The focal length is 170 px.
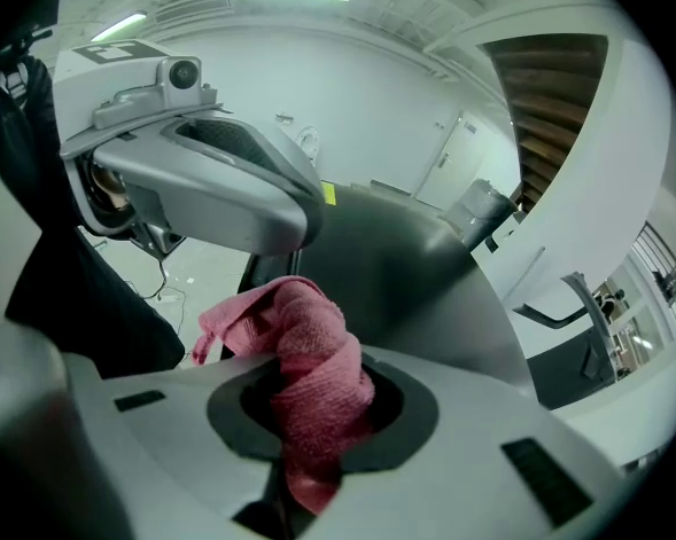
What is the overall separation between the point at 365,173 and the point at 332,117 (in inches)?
46.70

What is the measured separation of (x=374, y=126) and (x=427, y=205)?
1.997 meters

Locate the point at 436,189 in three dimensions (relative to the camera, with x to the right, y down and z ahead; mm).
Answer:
(2115, -1665, 3228)

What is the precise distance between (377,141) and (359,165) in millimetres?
537

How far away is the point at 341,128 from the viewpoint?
2.425 metres

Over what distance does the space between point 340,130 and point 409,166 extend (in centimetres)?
146.1

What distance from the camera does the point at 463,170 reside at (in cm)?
284.1

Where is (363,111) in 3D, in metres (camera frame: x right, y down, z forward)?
(0.465, -2.573, 2.209)

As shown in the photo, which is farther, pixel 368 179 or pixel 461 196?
pixel 368 179

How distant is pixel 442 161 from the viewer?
9.091ft

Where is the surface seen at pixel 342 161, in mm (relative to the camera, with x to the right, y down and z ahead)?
(111, -1999, 2853)

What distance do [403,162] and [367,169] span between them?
695 mm

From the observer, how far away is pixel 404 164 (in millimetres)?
2888

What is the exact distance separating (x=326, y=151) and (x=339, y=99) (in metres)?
0.927

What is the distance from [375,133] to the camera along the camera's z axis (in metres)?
2.479

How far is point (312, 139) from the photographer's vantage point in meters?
2.410

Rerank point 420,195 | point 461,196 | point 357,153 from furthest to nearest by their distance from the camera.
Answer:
1. point 420,195
2. point 357,153
3. point 461,196

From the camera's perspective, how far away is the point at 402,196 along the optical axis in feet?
10.901

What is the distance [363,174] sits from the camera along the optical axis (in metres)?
3.065

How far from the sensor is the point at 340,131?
2449 mm

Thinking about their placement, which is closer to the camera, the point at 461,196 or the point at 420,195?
the point at 461,196

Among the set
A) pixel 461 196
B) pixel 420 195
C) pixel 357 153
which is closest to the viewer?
pixel 461 196
